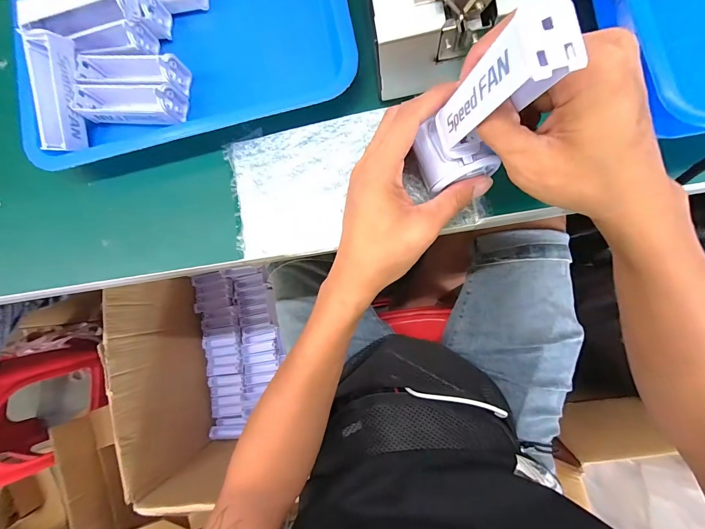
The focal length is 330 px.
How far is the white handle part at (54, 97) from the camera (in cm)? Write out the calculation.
Edges: (45, 29), (67, 151)
Physical size ≈ 11.7 cm
Size in pixels = √((67 − 45)² + (151 − 29)²) = 124 px
Depth = focal length × physical size / size in pixels = 330 × 11.7 / 124 = 31.1 cm
